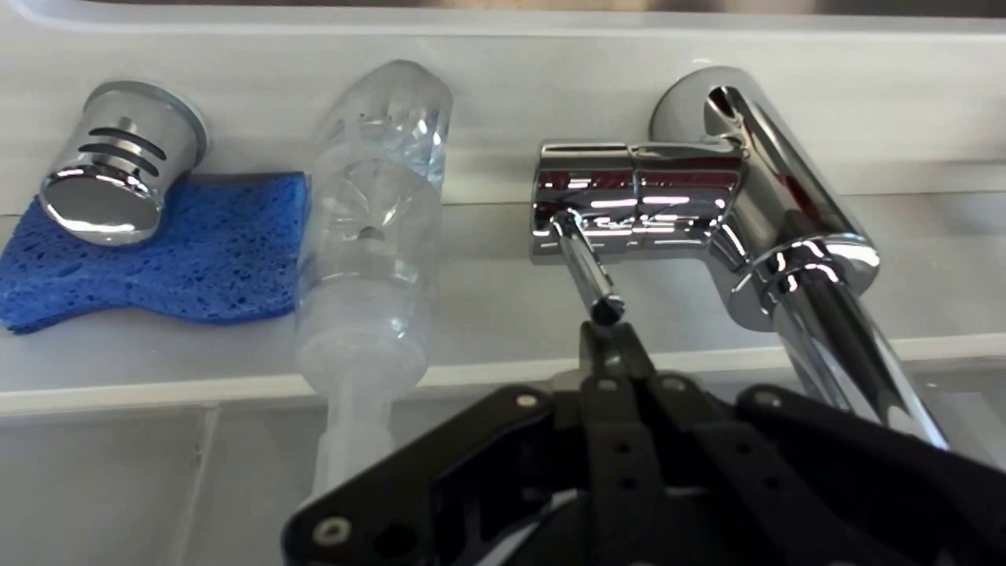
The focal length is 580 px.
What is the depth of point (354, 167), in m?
0.217
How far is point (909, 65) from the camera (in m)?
0.267
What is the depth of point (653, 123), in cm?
27.4
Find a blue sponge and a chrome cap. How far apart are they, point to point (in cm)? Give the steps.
Blue sponge: at (189, 251), depth ≈ 23.4 cm
Chrome cap: at (122, 164), depth ≈ 20.8 cm
Gap in the image plane ≈ 3.1 cm
Depth gap = 23.4 − 20.8 = 2.6 cm
Straight-line distance = √(gap in the image plane² + depth gap²) = √(3.1² + 2.6²) = 4.0 cm
